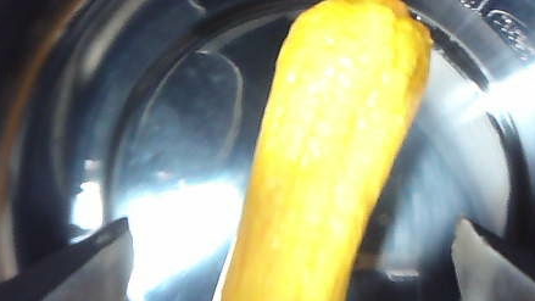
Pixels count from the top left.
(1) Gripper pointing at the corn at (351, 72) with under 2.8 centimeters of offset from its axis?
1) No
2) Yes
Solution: 1)
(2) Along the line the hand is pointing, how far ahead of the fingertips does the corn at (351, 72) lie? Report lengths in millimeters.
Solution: 8 millimeters.
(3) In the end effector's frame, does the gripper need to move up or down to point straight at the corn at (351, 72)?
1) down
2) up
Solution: 2)
